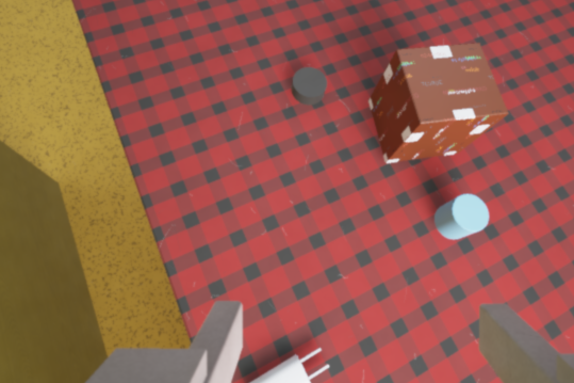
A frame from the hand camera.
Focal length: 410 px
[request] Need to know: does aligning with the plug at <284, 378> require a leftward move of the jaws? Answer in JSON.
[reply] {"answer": true}
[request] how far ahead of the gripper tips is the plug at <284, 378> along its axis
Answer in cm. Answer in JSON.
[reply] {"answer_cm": 18.0}
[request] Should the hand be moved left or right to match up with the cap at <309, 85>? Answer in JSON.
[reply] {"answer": "left"}
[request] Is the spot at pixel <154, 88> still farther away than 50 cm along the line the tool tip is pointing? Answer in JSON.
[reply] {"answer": false}
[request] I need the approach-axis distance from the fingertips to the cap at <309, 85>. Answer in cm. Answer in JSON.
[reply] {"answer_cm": 28.8}
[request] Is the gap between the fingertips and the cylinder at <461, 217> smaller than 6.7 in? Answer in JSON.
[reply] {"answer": false}
